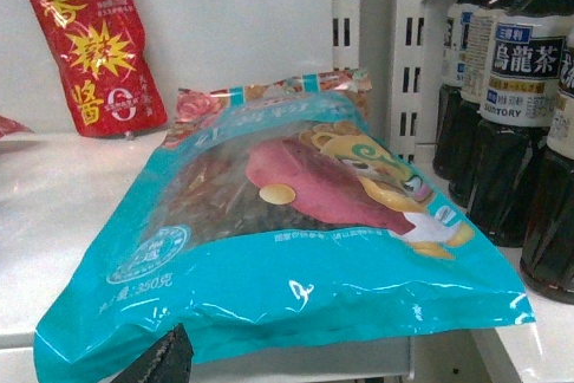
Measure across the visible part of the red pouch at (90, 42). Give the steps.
Physical size ≈ 9.0 cm
Opposite edges: (53, 56), (141, 24)
Size in the image = √((141 - 53)² + (56 - 24)²) = 94 px
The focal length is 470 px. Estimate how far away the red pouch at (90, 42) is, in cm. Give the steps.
Depth = focal length × physical size / size in the image = 470 × 9.0 / 94 = 45.0 cm
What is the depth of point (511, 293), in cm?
19.9
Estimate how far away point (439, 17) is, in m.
0.483
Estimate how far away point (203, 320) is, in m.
0.189
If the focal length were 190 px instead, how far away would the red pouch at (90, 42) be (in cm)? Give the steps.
Depth = focal length × physical size / size in the image = 190 × 9.0 / 94 = 18.2 cm
